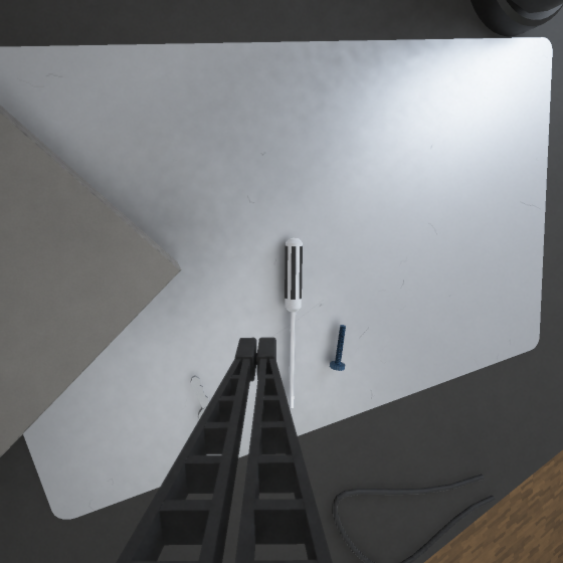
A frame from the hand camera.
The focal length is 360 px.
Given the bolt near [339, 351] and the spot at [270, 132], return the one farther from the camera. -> the bolt near [339, 351]
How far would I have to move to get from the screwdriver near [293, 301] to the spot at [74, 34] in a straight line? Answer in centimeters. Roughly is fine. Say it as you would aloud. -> twenty centimetres
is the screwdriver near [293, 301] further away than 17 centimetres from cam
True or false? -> true
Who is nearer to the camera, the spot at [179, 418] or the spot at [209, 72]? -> the spot at [209, 72]
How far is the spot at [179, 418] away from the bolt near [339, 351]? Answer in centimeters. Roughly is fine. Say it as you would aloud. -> thirteen centimetres
